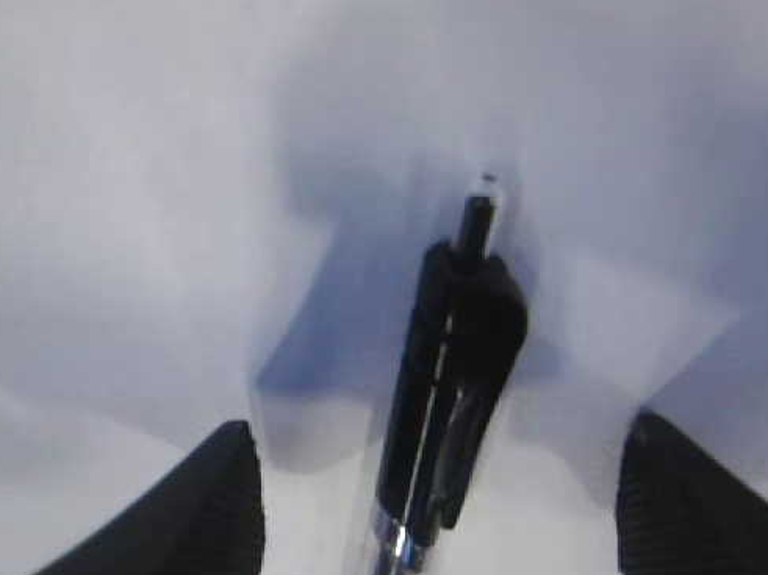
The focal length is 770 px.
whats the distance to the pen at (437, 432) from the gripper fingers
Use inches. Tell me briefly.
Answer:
The gap between the jaw tips and the pen at (437, 432) is about 0.4 inches.
